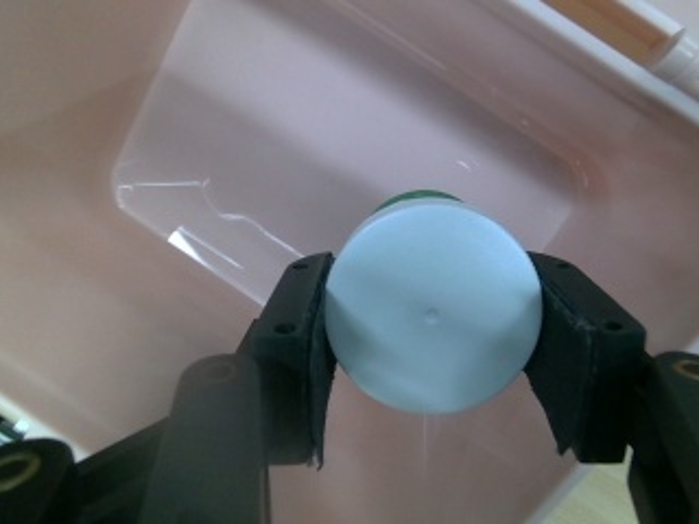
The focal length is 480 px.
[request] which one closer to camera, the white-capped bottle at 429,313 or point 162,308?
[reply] white-capped bottle at 429,313
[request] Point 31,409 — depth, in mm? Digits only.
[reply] 139
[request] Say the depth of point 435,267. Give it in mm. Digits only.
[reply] 77
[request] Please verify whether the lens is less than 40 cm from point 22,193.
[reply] yes
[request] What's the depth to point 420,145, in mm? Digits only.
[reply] 219
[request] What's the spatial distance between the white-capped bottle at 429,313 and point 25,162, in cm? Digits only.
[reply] 20.6
